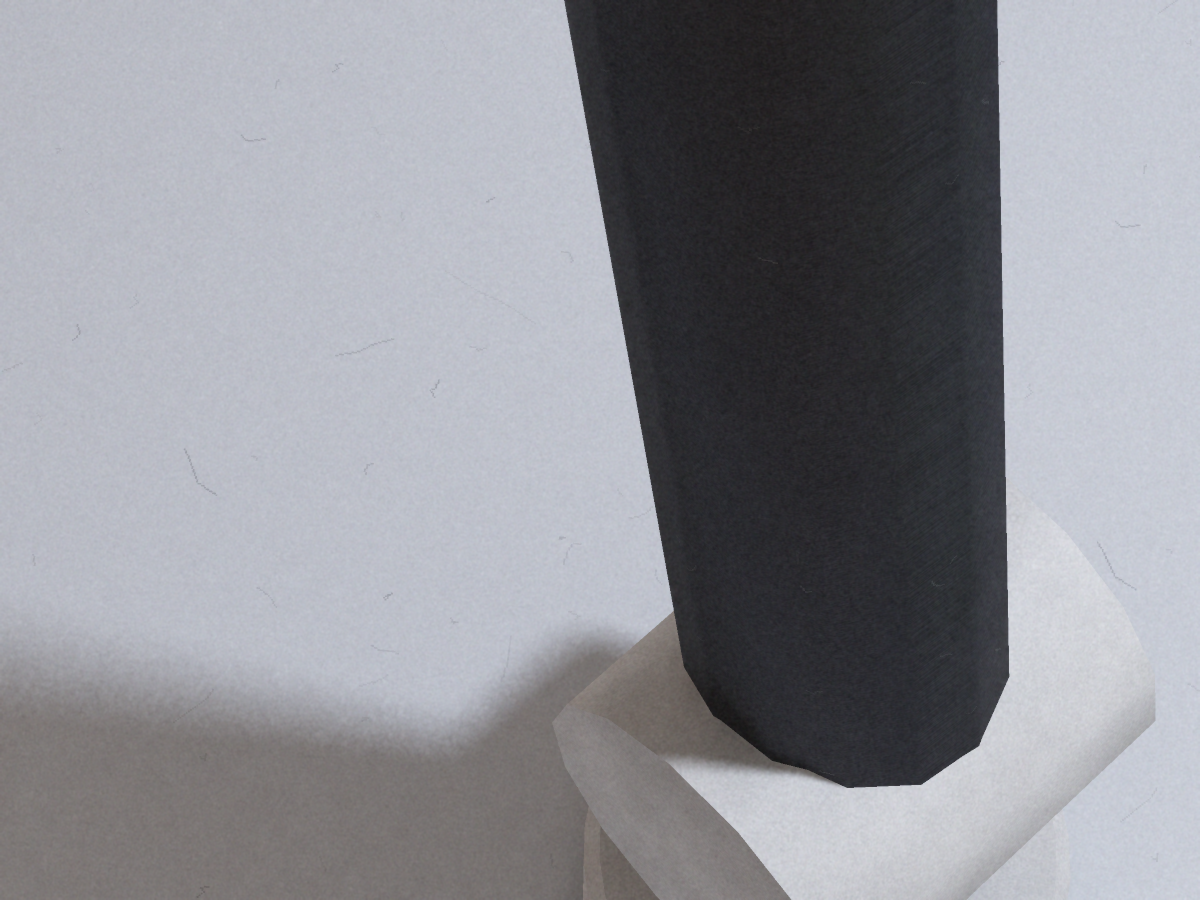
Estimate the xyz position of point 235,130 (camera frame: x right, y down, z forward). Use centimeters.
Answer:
(-10.6, -9.3, 101.2)

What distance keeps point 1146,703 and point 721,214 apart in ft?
0.839

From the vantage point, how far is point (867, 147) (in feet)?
1.858

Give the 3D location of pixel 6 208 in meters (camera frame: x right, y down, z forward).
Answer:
(-0.170, -0.069, 1.000)

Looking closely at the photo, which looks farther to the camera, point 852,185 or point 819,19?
point 852,185

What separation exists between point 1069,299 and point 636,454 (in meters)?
0.132

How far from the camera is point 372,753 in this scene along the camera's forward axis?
3.052 ft

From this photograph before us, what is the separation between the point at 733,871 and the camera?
767 millimetres

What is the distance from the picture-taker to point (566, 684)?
0.939 m

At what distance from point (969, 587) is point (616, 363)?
0.290 metres

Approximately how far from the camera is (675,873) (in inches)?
31.73

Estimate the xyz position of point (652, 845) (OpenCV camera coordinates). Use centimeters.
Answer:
(1.2, 9.1, 80.5)

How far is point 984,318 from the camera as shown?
63.8 centimetres

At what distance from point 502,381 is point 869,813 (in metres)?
0.259

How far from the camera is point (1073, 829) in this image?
0.923 m

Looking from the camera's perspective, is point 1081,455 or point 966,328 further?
point 1081,455

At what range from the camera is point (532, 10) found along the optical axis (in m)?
1.031

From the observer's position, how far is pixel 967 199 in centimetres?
59.9

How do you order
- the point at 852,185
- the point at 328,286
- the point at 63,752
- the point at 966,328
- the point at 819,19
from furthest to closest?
1. the point at 328,286
2. the point at 63,752
3. the point at 966,328
4. the point at 852,185
5. the point at 819,19

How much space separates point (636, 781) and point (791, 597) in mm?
107

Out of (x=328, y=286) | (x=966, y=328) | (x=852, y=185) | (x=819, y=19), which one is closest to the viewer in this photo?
(x=819, y=19)

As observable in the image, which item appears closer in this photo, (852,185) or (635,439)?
(852,185)

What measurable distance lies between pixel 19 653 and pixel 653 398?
33.6 cm
